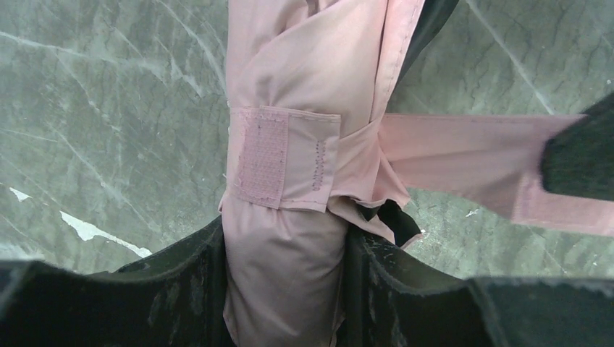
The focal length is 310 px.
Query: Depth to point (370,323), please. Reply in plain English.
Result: The camera is separated from point (370,323) by 3 inches.
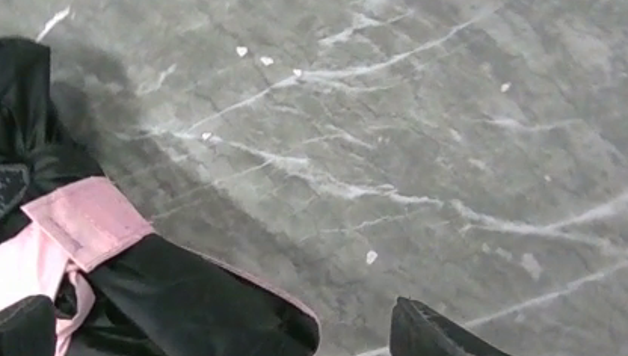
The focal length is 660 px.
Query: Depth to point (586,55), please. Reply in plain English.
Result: The camera is separated from point (586,55) by 9 inches.
